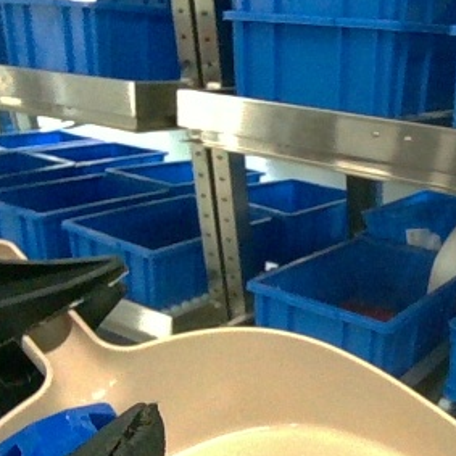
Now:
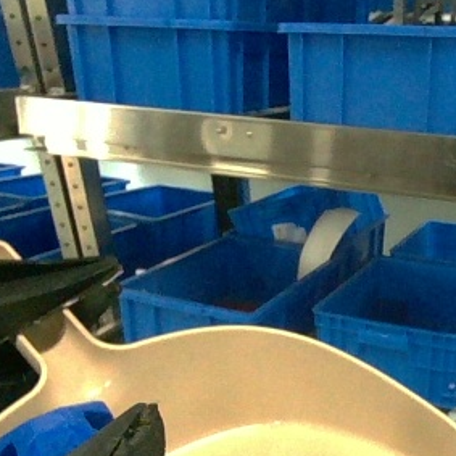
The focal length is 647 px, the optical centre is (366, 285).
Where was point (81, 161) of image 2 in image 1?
[230, 155]
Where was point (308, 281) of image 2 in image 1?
[442, 292]
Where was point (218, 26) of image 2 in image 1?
[384, 26]
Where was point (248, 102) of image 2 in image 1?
[406, 105]
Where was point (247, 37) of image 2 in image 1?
[412, 38]
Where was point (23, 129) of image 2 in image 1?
[180, 121]
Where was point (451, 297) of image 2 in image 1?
out of view
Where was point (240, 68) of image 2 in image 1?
[402, 70]
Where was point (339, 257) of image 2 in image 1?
out of view
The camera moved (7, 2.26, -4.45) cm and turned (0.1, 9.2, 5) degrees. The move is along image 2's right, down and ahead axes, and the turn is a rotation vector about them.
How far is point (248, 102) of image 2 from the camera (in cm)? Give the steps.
In image 1: (406, 105)
Lens distortion: small
Corrected for the turn = (406, 105) rotated by (-0.1, -9.2, -5) degrees = (286, 107)
Parallax in x = 286 − 248 = 38 px
Pixels from centre = 286 − 366 = -80 px
Depth = (focal length × move right − pixels from centre × move ahead) / parallax = (647 × 7 − (-80) × (-4.45)) / 38 = (4529 − 356) / 38 = 4173 / 38 = 109.8 cm
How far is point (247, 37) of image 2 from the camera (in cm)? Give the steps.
In image 1: (412, 38)
Lens distortion: small
Corrected for the turn = (412, 38) rotated by (-0.1, -9.2, -5) degrees = (286, 40)
Parallax in x = 286 − 247 = 39 px
Pixels from centre = 286 − 366 = -80 px
Depth = (focal length × move right − pixels from centre × move ahead) / parallax = (647 × 7 − (-80) × (-4.45)) / 39 = (4529 − 356) / 39 = 4173 / 39 = 107.0 cm
